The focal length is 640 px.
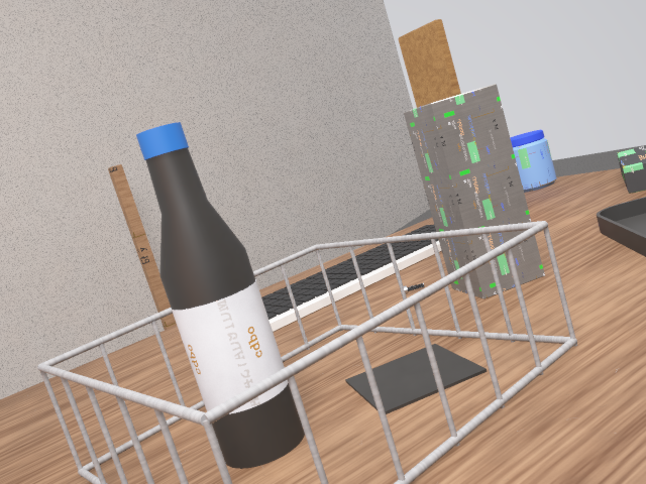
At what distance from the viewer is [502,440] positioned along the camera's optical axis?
1.199 feet

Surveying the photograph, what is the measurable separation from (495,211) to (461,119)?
0.095 metres

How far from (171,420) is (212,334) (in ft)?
0.560

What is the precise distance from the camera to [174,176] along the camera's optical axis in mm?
409

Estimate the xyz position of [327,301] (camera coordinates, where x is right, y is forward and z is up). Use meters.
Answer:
(0.006, 0.779, -0.073)

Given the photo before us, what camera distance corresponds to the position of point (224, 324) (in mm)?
409

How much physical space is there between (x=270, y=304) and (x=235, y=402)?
52.8 centimetres

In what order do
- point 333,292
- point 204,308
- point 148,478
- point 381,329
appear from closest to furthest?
point 148,478 → point 204,308 → point 381,329 → point 333,292

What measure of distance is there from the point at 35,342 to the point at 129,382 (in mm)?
1986

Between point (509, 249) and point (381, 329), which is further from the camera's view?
point (381, 329)

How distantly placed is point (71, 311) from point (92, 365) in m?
1.916

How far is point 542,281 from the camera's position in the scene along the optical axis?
62.5 cm

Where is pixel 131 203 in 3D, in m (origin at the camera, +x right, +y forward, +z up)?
(-0.765, 2.548, 0.155)

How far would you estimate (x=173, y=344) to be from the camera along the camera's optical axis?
2.713ft

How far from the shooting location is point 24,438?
630mm

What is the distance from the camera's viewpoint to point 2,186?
96.89 inches

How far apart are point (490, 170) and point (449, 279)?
0.887ft

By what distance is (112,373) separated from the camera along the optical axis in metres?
0.514

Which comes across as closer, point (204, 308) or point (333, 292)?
point (204, 308)

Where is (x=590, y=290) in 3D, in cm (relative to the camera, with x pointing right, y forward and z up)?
(23.6, 56.0, -4.3)

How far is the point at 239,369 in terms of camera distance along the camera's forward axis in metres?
0.414

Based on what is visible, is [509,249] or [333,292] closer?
[509,249]

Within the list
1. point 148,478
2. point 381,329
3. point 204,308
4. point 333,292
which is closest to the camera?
point 148,478
